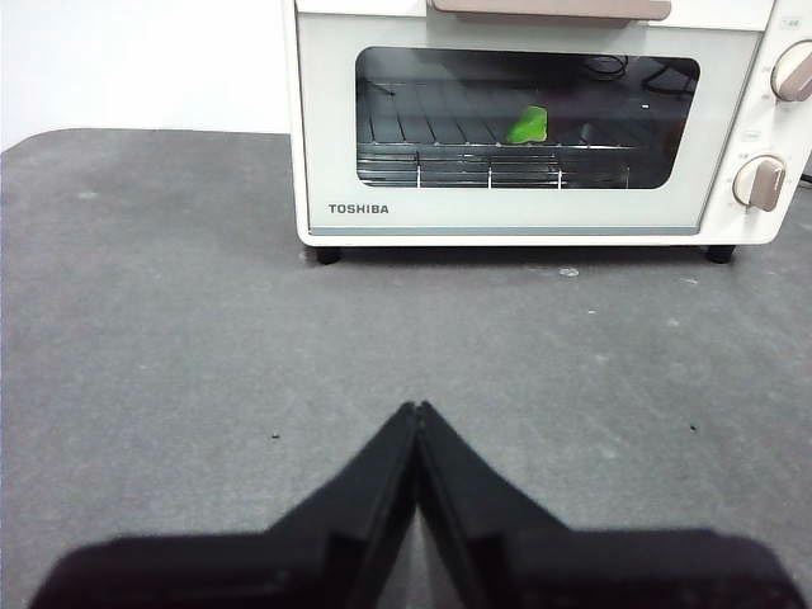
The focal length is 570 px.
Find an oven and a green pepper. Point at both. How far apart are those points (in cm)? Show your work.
Oven: at (316, 126), depth ≈ 36.4 cm
Green pepper: at (529, 123), depth ≈ 38.5 cm
Gap in the image plane ≈ 13.9 cm
Depth gap = 38.5 − 36.4 = 2.1 cm
Distance = √(gap in the image plane² + depth gap²) = √(13.9² + 2.1²) = 14.1 cm
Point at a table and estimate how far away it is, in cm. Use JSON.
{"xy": [154, 330], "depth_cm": 36.1}
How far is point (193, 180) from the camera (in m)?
0.577
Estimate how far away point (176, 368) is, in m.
0.331
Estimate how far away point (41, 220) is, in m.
0.490
